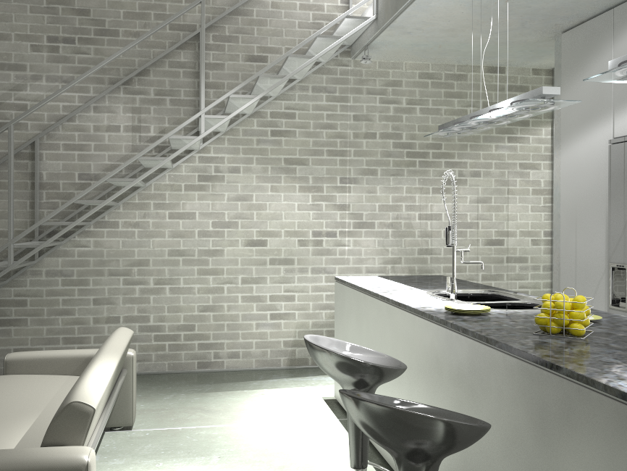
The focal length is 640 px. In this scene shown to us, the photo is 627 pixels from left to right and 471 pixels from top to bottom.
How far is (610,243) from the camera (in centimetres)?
468

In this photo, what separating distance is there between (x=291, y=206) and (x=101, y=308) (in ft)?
6.51

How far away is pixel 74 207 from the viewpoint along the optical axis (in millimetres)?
5782

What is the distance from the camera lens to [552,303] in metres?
2.56

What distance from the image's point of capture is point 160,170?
5.92 m

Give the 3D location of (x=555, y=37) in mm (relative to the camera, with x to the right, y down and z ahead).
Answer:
(2045, -1673, 5422)

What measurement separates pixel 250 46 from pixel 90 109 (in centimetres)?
159

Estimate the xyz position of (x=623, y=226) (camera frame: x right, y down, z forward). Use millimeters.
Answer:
(2175, -64, 4536)

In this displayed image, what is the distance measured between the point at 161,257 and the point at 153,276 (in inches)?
7.5

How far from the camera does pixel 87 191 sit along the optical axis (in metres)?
4.92

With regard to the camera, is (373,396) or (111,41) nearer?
(373,396)

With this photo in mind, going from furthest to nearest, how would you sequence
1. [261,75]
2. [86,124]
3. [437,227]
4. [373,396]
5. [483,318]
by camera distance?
[437,227], [86,124], [261,75], [483,318], [373,396]

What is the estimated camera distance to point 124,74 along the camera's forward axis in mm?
5833

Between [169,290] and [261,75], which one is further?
[169,290]

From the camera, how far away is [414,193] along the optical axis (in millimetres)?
6388

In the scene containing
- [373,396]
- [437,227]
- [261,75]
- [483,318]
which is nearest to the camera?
[373,396]

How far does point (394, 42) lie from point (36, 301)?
3.94 m

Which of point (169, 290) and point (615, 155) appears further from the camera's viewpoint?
point (169, 290)

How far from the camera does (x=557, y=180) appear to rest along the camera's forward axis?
17.7 feet

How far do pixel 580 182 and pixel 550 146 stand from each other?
167cm

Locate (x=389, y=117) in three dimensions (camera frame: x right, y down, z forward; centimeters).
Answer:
(75, -116, 632)

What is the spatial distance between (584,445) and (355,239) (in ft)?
14.6

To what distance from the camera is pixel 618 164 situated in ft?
15.0
